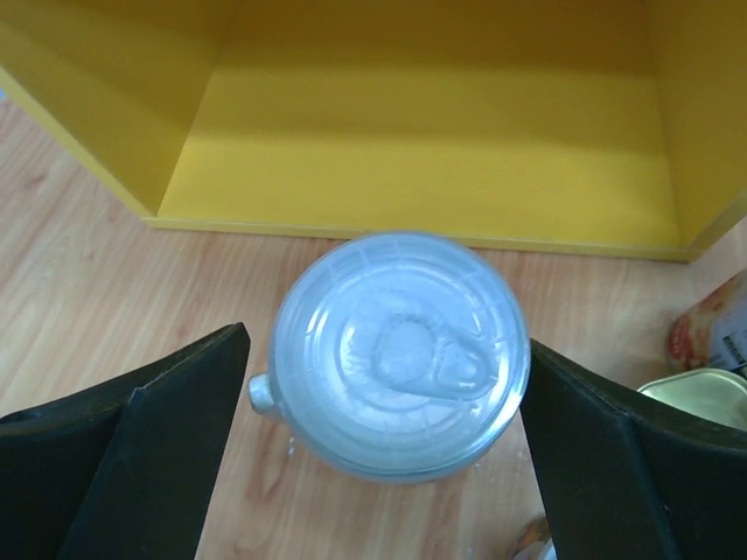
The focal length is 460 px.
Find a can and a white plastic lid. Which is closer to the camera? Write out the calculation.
Can: at (709, 333), depth ≈ 20.3 cm
White plastic lid: at (398, 376), depth ≈ 10.1 cm
Depths: 10.1 < 20.3
Closer to the camera: white plastic lid
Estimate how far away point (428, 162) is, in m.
0.29
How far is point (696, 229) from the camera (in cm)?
23.9
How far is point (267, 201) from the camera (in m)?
0.30
